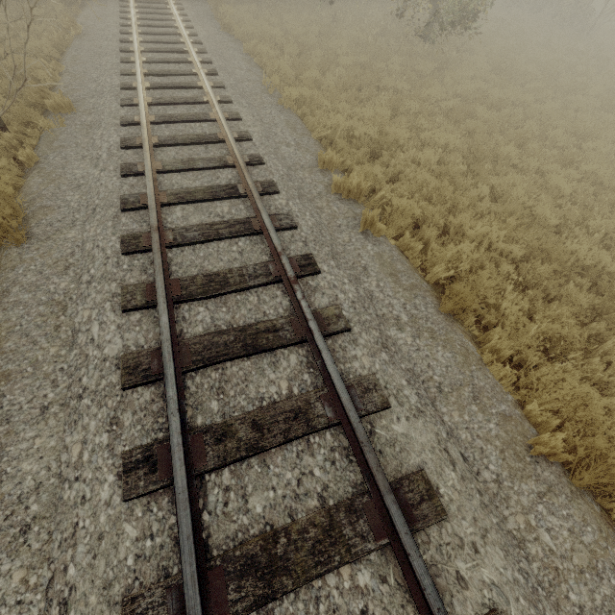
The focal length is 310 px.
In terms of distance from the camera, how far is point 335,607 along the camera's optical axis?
2.23m

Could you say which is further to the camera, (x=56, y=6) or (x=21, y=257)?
(x=56, y=6)

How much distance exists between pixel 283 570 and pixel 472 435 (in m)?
2.22

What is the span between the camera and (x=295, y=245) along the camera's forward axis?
15.1 ft

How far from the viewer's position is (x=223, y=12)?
1328cm

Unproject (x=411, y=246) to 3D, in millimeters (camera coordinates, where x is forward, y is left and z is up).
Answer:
(5402, -1832, 1072)

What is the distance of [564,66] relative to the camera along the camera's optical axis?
46.3 feet

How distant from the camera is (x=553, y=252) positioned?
525 cm

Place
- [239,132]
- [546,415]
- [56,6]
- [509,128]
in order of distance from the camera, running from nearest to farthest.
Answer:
1. [546,415]
2. [239,132]
3. [509,128]
4. [56,6]

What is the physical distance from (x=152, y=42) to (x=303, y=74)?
496cm

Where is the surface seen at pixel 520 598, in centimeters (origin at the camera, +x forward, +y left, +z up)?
(237, -164, -224)

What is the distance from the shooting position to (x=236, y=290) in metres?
3.91

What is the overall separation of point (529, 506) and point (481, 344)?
2103 millimetres

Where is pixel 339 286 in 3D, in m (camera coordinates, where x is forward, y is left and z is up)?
(4.16, -0.44, 0.28)

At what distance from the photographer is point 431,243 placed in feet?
18.3

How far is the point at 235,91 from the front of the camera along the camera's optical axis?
26.6 feet

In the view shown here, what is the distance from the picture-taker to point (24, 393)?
3.08 meters

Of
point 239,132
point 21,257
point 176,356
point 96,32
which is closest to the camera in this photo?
point 176,356

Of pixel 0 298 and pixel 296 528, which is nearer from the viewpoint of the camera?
pixel 296 528

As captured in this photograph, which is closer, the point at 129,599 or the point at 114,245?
the point at 129,599

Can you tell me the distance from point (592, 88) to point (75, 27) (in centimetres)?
1864

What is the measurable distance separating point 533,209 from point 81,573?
8780 millimetres

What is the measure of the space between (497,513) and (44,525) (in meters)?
3.87
